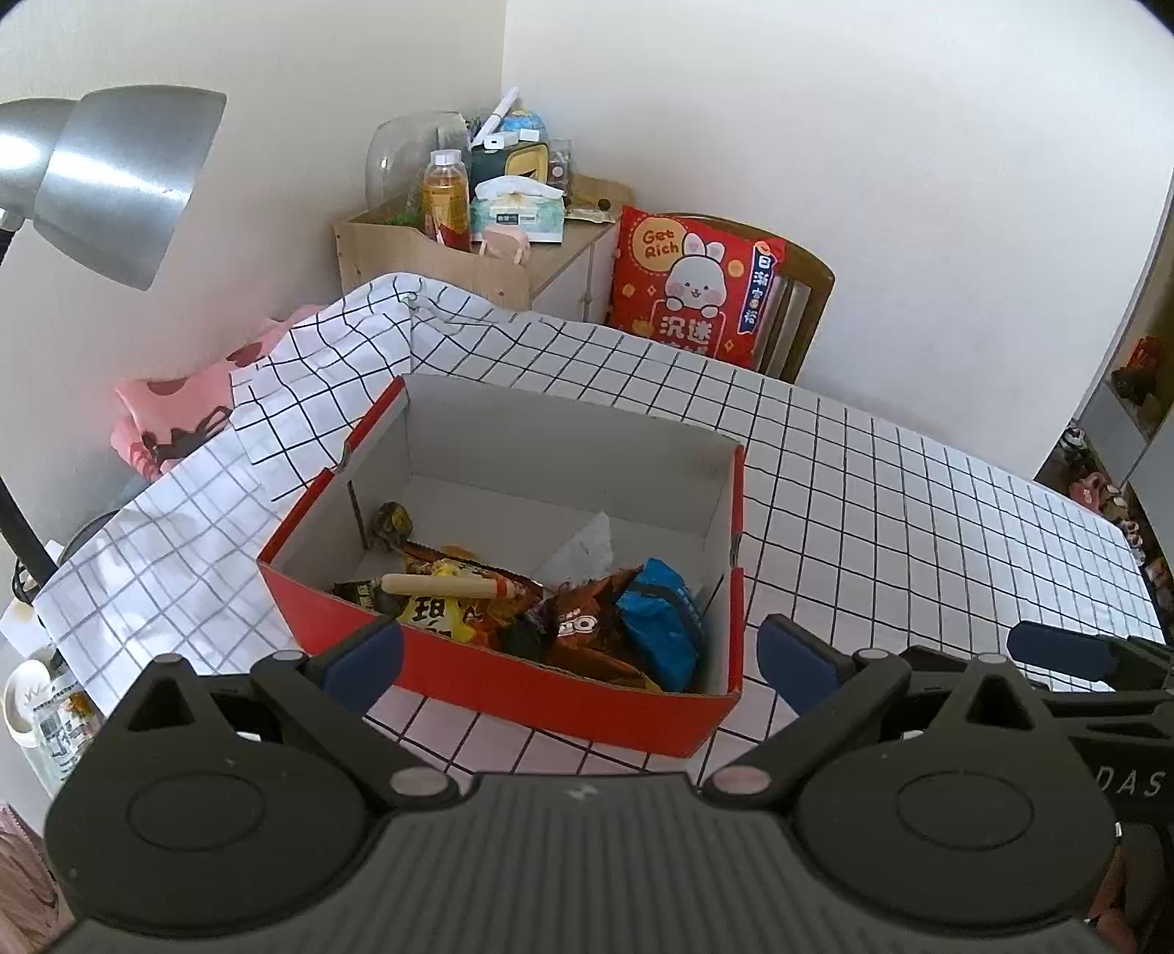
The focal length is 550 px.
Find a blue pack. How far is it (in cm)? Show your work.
Position in the image: (661, 624)
Edges: (635, 575), (697, 673)
Span in pixels = √((697 - 635)² + (673 - 575)²) = 116 px
Physical span ≈ 7.3 cm
Distance = focal length · physical span / span in pixels = 550 · 7.3 / 116 = 34.6 cm
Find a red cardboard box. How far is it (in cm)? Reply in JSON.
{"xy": [558, 694], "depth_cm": 27.4}
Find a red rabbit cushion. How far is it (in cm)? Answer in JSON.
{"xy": [698, 278], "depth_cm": 105.0}
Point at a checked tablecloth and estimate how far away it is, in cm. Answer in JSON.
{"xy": [918, 505], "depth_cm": 52.3}
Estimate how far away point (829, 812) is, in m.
0.050
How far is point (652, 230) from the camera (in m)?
1.038
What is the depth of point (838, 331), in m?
1.157
